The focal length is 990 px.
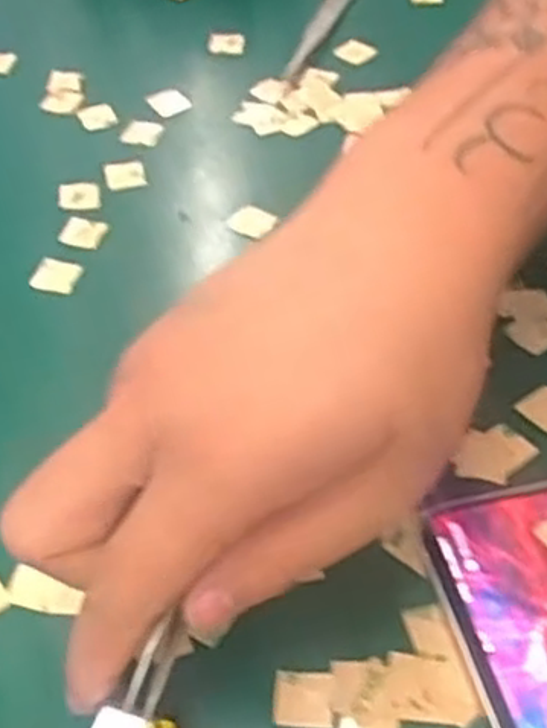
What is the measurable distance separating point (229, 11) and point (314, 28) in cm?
5.3

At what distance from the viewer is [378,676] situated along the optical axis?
265mm

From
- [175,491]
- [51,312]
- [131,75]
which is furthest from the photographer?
[131,75]

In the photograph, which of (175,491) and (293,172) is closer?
(175,491)

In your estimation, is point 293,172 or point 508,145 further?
point 293,172

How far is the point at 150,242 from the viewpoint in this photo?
0.388 metres

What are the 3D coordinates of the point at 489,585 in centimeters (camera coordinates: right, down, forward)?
(6.0, 6.2, 27.6)

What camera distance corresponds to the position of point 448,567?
28.1cm

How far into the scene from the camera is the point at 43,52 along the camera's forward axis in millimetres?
481

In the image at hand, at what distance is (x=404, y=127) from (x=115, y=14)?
0.940 feet

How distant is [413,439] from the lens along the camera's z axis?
0.230 meters

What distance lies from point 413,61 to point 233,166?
4.31 inches

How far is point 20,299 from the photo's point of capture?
36.8cm

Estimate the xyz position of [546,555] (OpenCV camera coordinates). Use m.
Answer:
(0.077, 0.054, 0.282)

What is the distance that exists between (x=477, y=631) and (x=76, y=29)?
365mm

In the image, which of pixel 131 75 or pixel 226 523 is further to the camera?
pixel 131 75

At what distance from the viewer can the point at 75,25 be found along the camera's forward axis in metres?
0.499

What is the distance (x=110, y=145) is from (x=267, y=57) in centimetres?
9.6

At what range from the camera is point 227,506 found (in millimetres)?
218

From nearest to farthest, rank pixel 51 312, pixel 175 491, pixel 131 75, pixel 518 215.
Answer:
pixel 175 491 < pixel 518 215 < pixel 51 312 < pixel 131 75

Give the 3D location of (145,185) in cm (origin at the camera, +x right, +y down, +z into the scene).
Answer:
(-5.3, -7.4, 41.2)

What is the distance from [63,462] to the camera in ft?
0.769

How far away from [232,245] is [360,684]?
7.30 inches
